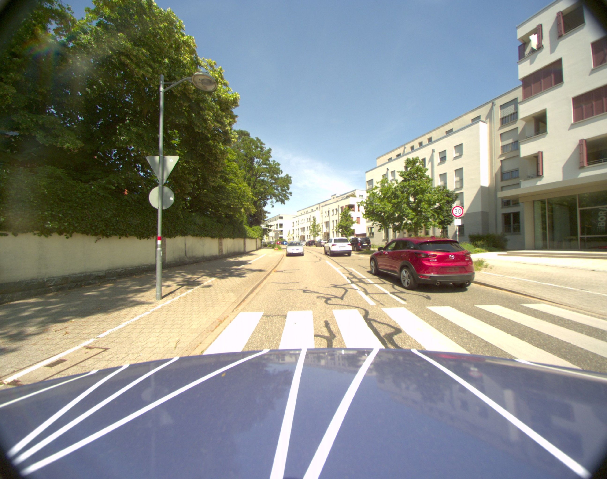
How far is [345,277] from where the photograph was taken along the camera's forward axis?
29.5ft

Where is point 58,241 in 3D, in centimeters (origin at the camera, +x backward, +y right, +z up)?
(-606, -700, 3)

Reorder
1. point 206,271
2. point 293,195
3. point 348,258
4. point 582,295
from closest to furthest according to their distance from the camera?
point 582,295, point 206,271, point 348,258, point 293,195

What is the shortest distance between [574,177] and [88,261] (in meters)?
24.8

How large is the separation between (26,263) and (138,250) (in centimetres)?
313

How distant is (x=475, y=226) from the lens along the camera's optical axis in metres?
23.6

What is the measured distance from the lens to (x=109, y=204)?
7088mm

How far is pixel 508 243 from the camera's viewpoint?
22.1 metres

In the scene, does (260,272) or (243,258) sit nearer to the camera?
(260,272)

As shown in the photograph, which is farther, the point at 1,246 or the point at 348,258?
the point at 348,258

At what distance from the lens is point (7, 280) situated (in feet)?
16.8

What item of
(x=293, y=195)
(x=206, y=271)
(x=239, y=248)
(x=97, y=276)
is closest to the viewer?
(x=97, y=276)

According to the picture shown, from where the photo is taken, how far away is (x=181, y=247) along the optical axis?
36.3ft

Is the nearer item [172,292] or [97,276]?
[172,292]

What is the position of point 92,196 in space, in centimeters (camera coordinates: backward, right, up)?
(-655, -653, 139)

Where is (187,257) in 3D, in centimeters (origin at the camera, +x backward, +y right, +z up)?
(-1148, -633, -86)

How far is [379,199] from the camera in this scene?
17.7 meters

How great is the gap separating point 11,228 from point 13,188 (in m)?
0.96

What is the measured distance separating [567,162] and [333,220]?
43.3 m

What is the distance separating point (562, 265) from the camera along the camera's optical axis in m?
9.96

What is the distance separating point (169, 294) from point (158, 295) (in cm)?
27

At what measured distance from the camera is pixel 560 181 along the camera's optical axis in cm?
1371

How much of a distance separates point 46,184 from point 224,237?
9.48 metres
